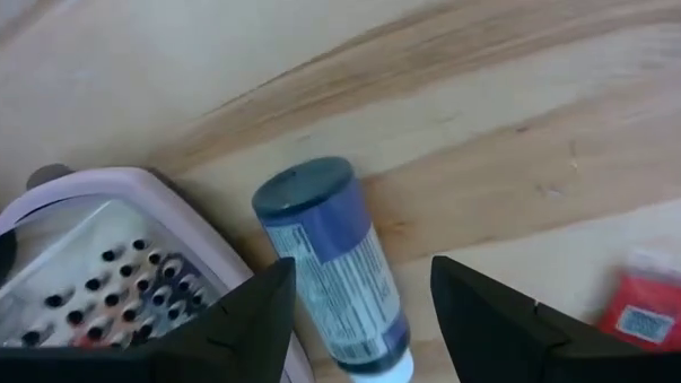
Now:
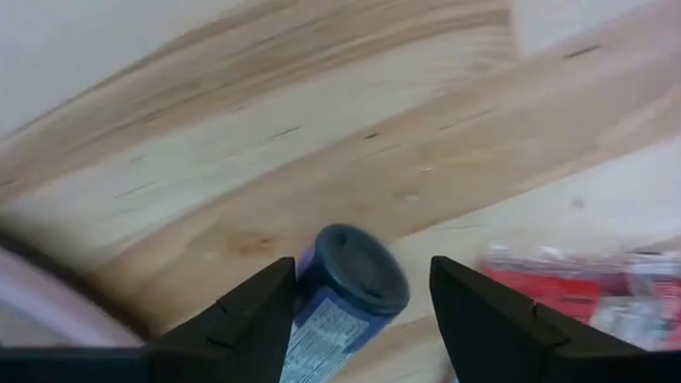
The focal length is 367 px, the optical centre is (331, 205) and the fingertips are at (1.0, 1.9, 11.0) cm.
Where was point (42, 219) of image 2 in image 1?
[213, 188]
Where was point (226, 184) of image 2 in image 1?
[378, 166]
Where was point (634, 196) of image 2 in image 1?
out of view
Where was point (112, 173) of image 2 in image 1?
[281, 149]
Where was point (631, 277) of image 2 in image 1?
out of view
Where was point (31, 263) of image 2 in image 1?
[200, 216]
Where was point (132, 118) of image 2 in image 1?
[309, 101]
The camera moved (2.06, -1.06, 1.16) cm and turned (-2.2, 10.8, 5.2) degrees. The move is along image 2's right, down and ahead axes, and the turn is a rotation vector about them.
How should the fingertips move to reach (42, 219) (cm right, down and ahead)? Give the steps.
Match in image 1: (213, 188)
Lens distortion: small
Corrected for the turn = (213, 188) rotated by (2.2, -10.8, -5.2) degrees = (129, 187)
Parallax in x = 129 − 42 = 87 px
Pixels from centre = 129 − 331 = -202 px
Depth = (focal length × move right − pixels from centre × move ahead) / parallax = (367 × 2.06 − (-202) × 1.16) / 87 = (756.02 − (-234.32)) / 87 = 990.34 / 87 = 11.4 cm
Right of the camera = (x − centre x) × depth / focal length = (42 − 331) × 11.4 / 367 = -9.0 cm
Down from the camera = (y − centre y) × depth / focal length = (219 − 205) × 11.4 / 367 = 0.4 cm
Offset = (right, down, depth) − fingertips = (-9.0, 0.4, 11.4) − (1.0, 1.9, 11.0) = (-10.0, -1.5, 0.4) cm
If I closed now, would that point be between the fingertips? no
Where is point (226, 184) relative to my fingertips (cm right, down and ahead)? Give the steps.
Match in image 1: (378, 166)
Lens distortion: small
Corrected for the turn = (378, 166) rotated by (2.2, -10.8, -5.2) degrees = (304, 151)
Parallax in x = 304 − 226 = 78 px
Pixels from centre = 304 − 331 = -27 px
Depth = (focal length × move right − pixels from centre × move ahead) / parallax = (367 × 2.06 − (-27) × 1.16) / 78 = (756.02 − (-31.32)) / 78 = 787.34 / 78 = 10.1 cm
Right of the camera = (x − centre x) × depth / focal length = (226 − 331) × 10.1 / 367 = -2.9 cm
Down from the camera = (y − centre y) × depth / focal length = (184 − 205) × 10.1 / 367 = -0.6 cm
Offset = (right, down, depth) − fingertips = (-2.9, -0.6, 10.1) − (1.0, 1.9, 11.0) = (-3.9, -2.5, -0.9) cm
If I closed now, would that point be between the fingertips? no
